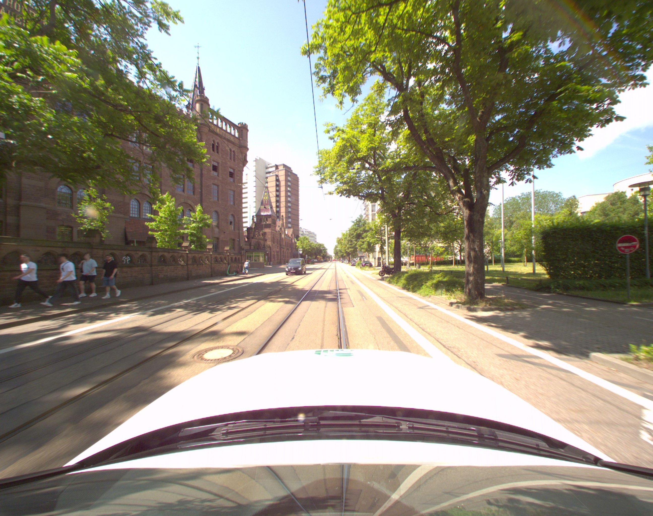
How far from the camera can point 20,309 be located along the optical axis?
7.79 meters

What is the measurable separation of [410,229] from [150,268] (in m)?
16.8

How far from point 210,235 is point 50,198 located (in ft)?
50.1

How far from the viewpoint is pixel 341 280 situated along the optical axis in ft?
60.4

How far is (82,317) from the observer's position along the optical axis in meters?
7.23

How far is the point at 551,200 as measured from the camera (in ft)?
144

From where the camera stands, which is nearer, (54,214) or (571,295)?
(571,295)

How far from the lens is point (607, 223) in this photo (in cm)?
1057

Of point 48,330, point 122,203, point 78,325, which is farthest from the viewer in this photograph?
point 122,203

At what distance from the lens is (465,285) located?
884cm

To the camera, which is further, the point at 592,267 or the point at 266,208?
the point at 266,208

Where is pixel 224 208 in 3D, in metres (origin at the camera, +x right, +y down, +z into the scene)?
(-15.84, -7.11, 36.39)

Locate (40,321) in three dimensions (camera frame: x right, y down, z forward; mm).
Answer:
(-8155, 1784, 6850)

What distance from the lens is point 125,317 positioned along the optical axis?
6960 millimetres

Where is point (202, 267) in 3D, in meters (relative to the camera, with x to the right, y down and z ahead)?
(-10.58, 0.89, 20.11)

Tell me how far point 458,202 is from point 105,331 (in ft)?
36.3

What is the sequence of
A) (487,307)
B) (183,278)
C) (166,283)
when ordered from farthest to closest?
(183,278)
(166,283)
(487,307)

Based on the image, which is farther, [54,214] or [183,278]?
[54,214]

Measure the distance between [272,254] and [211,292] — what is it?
46.6 m

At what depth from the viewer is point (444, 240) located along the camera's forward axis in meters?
22.9

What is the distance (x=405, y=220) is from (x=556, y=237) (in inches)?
352

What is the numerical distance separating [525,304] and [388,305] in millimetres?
4367

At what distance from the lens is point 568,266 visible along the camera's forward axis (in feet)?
35.2
